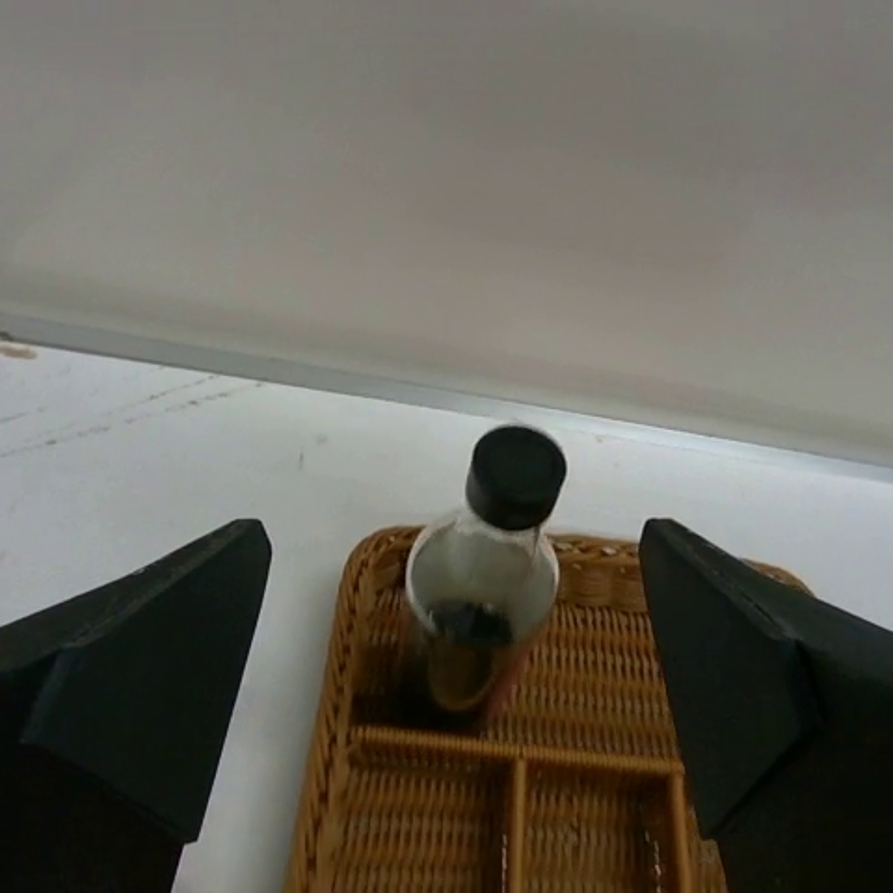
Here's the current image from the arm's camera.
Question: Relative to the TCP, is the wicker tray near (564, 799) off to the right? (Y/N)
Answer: Y

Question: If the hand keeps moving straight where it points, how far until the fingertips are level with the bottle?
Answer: That'd be 6.5 centimetres.

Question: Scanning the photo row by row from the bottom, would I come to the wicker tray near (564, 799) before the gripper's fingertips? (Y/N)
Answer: Y.

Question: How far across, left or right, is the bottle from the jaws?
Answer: 0.8 centimetres right, approximately.

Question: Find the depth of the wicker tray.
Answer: Somewhere near 40.9 centimetres.

